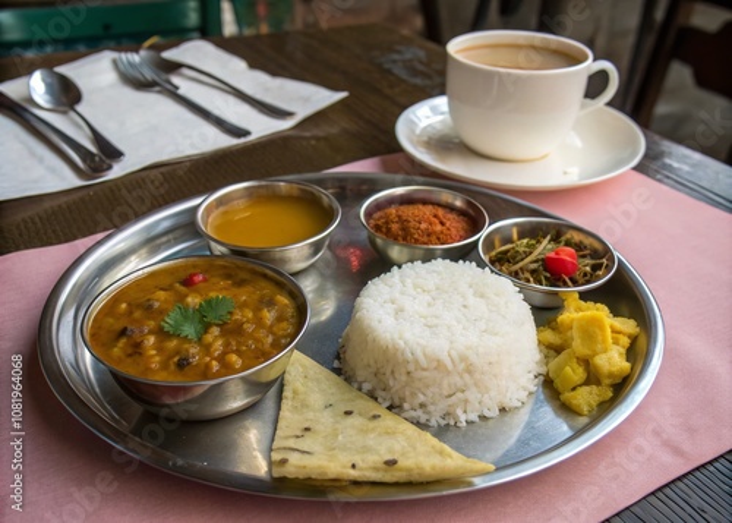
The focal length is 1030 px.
The length of the yellow lentil soup bowl @ (198, 334) is what?
[A] 59 millimeters
[B] 107 millimeters
[C] 32 millimeters
B
Could you estimate how far the white teacup is from the camera?
[A] 1390 millimeters
[B] 635 millimeters
B
Which is the closer of the two, the triangular flatbread or the white saucer?
[A] the white saucer
[B] the triangular flatbread
B
Estimate how far from the lens the yellow lentil soup bowl @ (198, 334) is.
[A] 485 millimeters
[B] 232 millimeters
[C] 160 millimeters
[D] 335 millimeters
A
Set the gripper width for the white teacup: how wide is it?
[A] 124 millimeters
[B] 83 millimeters
[C] 56 millimeters
[D] 38 millimeters
B
What is the real-world size of the white saucer at its longest?
[A] 50 millimeters
[B] 295 millimeters
[C] 90 millimeters
[D] 163 millimeters
D
